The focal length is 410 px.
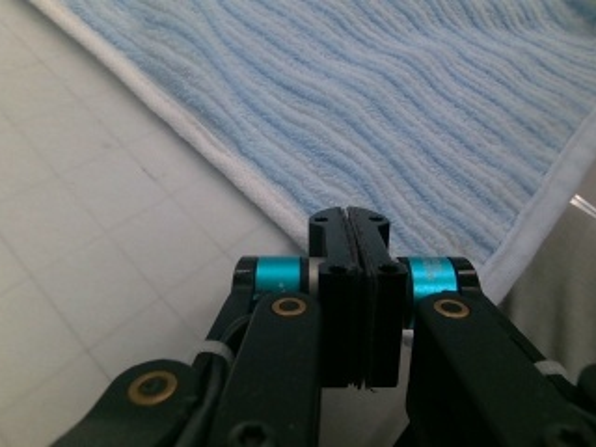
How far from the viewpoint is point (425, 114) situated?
0.164 m

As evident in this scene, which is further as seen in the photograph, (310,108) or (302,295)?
(310,108)

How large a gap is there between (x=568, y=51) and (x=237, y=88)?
18.3 cm

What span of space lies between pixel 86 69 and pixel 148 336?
10.1cm

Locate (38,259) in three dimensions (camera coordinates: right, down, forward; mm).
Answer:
(-64, 9, 100)

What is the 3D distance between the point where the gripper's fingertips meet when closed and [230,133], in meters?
0.049

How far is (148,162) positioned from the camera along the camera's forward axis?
12.0 cm

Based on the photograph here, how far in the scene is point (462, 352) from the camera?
0.196ft

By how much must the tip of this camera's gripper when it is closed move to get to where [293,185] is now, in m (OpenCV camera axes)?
(-0.013, -0.018, 0.003)

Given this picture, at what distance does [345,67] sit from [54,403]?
0.493ft

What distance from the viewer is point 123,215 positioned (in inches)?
4.45

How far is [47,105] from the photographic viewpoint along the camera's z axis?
0.423 ft

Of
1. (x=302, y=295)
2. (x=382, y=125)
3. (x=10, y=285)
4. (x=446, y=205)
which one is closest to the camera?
(x=302, y=295)

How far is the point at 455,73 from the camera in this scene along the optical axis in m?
0.184

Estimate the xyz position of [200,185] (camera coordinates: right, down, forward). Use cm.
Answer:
(-2.5, -1.0, 10.6)

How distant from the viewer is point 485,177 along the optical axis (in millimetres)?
145

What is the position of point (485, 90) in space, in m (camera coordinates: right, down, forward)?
(0.085, -0.060, 0.181)

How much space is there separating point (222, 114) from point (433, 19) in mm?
135

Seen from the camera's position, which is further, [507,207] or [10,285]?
[507,207]

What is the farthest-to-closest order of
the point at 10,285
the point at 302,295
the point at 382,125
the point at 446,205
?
the point at 382,125, the point at 446,205, the point at 10,285, the point at 302,295

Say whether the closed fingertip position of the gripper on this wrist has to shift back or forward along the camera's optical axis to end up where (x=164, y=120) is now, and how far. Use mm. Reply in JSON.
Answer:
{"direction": "forward", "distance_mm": 20}

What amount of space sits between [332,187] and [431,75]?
94 mm

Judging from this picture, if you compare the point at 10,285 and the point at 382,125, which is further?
the point at 382,125

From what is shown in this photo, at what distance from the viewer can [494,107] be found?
17.6cm

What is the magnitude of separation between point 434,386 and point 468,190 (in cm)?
9.0

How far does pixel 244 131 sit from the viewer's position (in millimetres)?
129

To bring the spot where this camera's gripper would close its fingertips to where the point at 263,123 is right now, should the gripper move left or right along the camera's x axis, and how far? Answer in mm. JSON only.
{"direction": "left", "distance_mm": 23}
